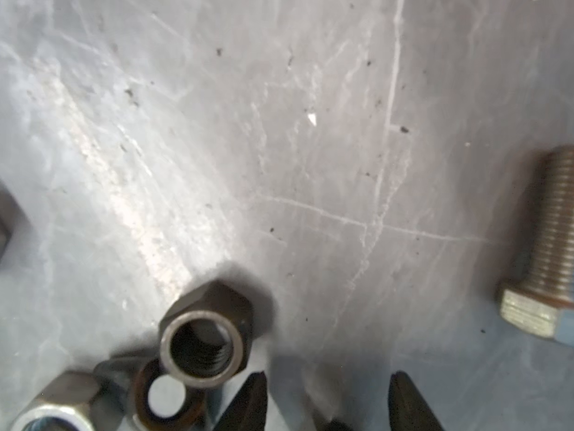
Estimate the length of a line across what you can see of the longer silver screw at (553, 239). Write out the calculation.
Actual size ≈ 4.9 cm
Endpoints: (550, 339), (556, 147)
Size in pixels = sqrt((556 - 550)^2 + (339 - 147)^2) = 192 px
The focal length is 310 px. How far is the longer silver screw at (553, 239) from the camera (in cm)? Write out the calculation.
Distance = focal length * actual size / size in pixels = 310 * 4.9 / 192 = 7.9 cm
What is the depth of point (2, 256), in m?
0.09
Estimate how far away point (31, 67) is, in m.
0.08
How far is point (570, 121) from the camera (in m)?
0.10
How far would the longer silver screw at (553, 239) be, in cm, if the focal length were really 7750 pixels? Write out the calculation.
Distance = focal length * actual size / size in pixels = 7750 * 4.9 / 192 = 197.8 cm
